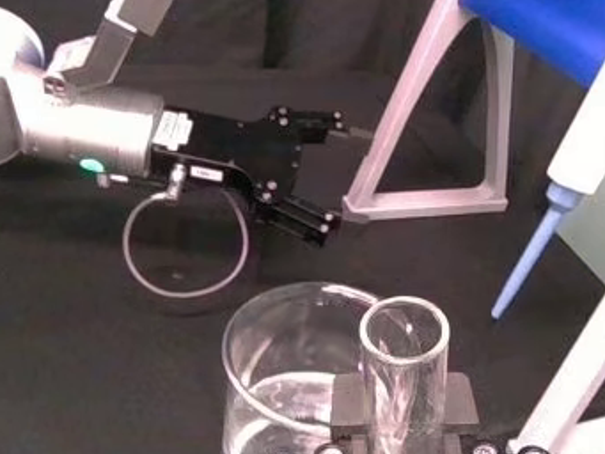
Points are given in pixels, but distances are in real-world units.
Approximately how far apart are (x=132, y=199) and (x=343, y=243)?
7.33 inches

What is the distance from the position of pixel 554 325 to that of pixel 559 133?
552 mm

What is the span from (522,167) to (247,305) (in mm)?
826

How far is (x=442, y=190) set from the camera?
0.705m

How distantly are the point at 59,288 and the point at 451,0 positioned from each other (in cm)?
36.6

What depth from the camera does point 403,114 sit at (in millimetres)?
582

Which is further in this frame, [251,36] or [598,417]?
[251,36]

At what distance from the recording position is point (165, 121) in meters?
0.471

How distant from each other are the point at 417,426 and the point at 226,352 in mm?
190

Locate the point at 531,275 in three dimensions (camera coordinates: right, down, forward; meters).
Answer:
(0.198, 0.042, 0.599)

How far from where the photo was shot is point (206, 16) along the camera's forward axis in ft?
2.838

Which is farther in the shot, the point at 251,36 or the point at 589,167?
the point at 251,36

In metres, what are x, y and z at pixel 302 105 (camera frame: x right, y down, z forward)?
(0.001, -0.147, 0.836)

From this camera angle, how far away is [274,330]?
13.92 inches

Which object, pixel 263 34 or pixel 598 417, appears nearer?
pixel 598 417

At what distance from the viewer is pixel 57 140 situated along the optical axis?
1.476 ft

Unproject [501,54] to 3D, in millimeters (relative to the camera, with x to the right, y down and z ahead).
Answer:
(169, -147, 574)

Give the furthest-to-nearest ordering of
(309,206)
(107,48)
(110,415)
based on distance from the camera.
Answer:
(309,206) → (110,415) → (107,48)

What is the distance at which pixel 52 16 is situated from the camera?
838 mm

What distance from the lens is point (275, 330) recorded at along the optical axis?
1.162ft

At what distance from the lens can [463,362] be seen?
0.507m

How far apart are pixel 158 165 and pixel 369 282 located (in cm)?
20.0

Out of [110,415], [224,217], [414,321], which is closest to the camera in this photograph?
[414,321]
